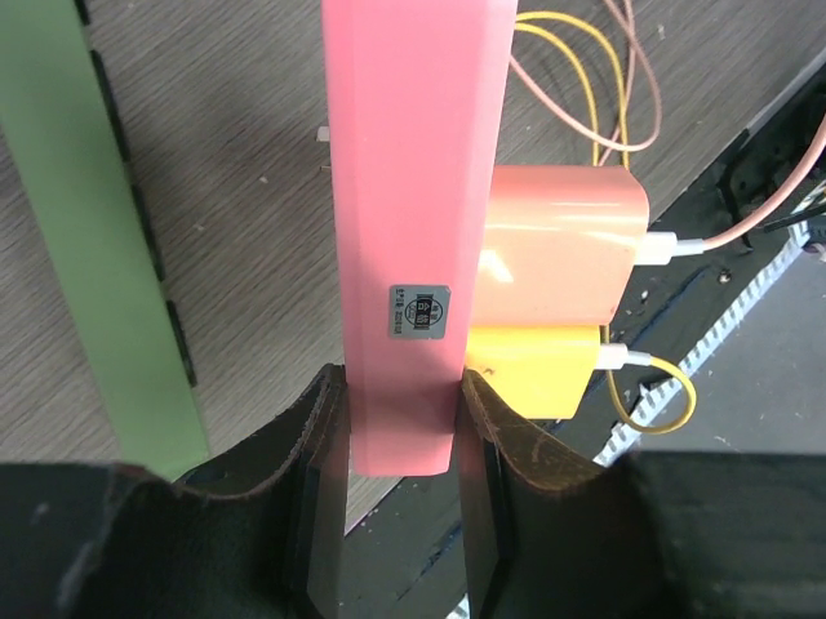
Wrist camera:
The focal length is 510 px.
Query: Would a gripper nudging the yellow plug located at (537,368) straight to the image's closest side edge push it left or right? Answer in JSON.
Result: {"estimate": "right"}
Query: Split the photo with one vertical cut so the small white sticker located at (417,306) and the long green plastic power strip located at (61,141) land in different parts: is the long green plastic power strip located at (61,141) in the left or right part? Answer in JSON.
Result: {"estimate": "left"}
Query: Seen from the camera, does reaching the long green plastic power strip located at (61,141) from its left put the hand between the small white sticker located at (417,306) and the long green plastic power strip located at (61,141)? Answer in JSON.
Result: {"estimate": "no"}
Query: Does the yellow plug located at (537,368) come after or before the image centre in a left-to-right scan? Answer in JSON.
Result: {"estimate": "after"}
